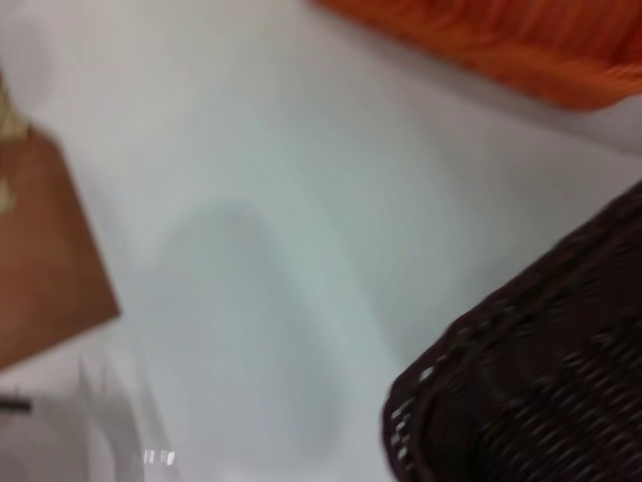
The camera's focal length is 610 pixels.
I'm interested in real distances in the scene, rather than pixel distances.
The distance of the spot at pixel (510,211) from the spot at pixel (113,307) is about 26.3 centimetres.
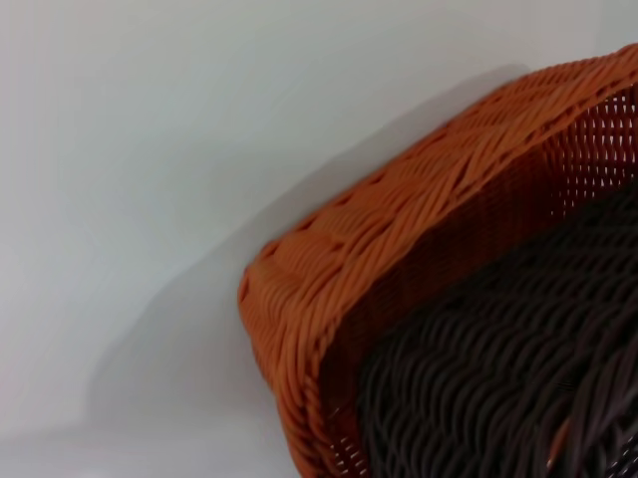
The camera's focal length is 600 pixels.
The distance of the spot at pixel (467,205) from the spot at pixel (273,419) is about 16.8 centimetres.
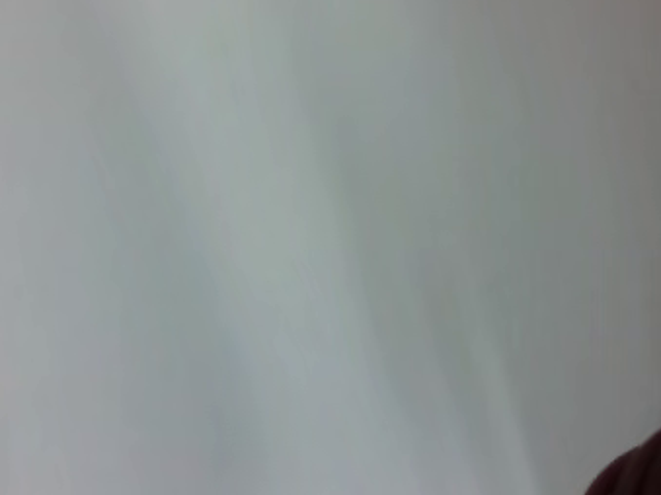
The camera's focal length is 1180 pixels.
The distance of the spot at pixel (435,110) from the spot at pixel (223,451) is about 9.0 centimetres.
